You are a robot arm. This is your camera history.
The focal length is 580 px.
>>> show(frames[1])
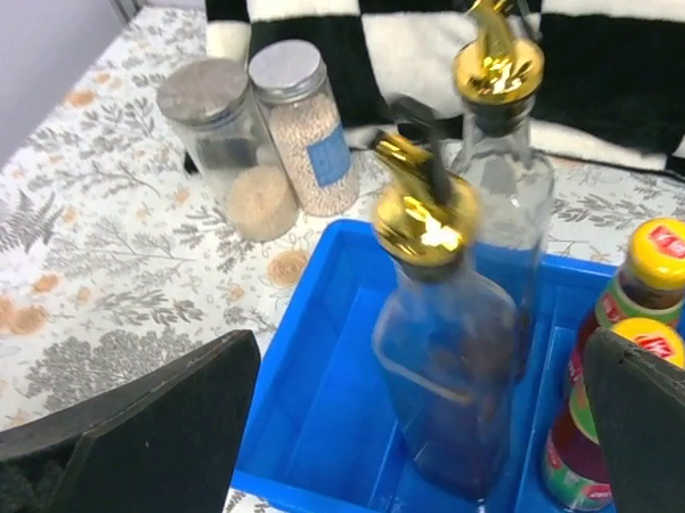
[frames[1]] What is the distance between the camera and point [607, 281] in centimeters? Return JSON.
{"result_cm": 35.9}
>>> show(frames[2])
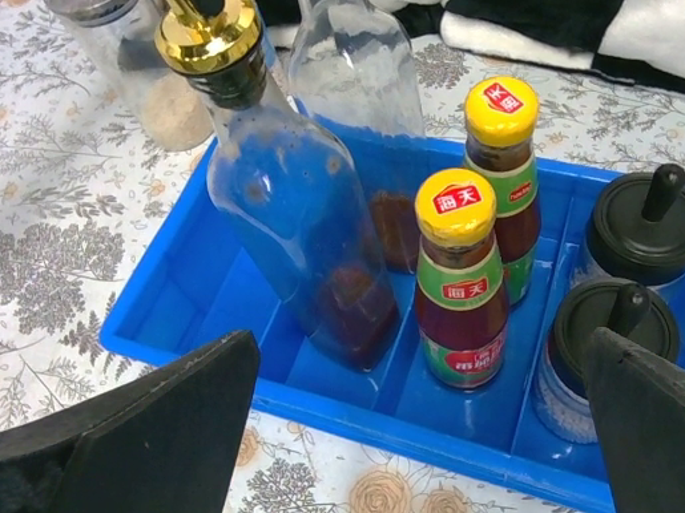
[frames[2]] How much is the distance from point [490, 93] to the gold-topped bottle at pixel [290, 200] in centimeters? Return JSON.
{"result_cm": 10.0}
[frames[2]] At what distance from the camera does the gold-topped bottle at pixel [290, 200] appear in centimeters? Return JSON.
{"result_cm": 24.5}
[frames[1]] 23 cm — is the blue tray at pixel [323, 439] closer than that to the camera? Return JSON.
{"result": false}
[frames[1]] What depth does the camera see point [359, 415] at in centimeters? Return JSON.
{"result_cm": 42.5}
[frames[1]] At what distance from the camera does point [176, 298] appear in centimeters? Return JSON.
{"result_cm": 53.1}
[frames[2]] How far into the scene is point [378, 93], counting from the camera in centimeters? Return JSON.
{"result_cm": 29.0}
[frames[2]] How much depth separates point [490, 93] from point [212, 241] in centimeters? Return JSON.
{"result_cm": 18.6}
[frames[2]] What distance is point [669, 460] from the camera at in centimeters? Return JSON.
{"result_cm": 9.0}
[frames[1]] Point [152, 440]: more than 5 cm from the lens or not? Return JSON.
{"result": true}
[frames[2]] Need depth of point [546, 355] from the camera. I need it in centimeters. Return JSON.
{"result_cm": 29.5}
